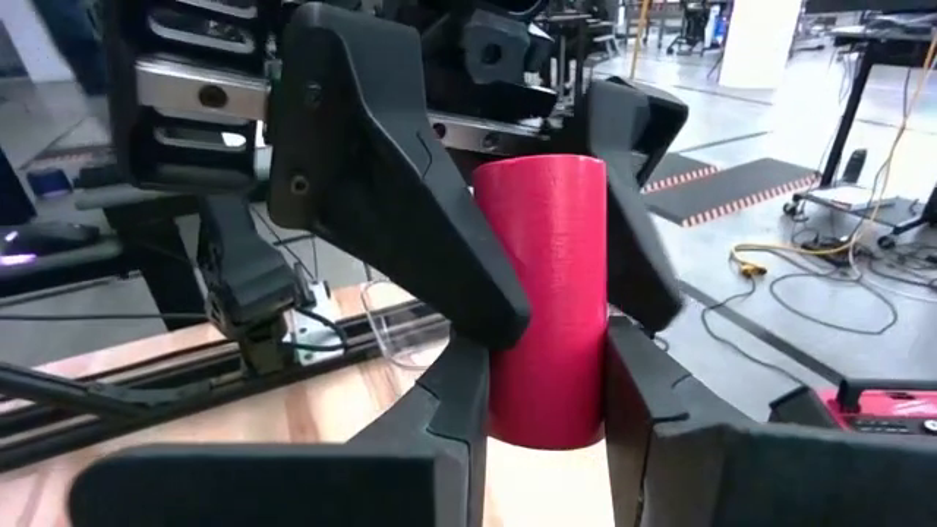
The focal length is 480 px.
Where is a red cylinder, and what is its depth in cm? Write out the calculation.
Pixel: (542, 191)
Edge pixels: (539, 155), (543, 448)
Size in pixels = √((543 − 539)² + (448 − 155)²) = 293 px
Physical size ≈ 5.9 cm
Depth = focal length × physical size / size in pixels = 480 × 5.9 / 293 = 9.7 cm
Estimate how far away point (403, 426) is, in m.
0.065
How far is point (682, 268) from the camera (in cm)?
233.9
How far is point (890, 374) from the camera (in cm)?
168.3
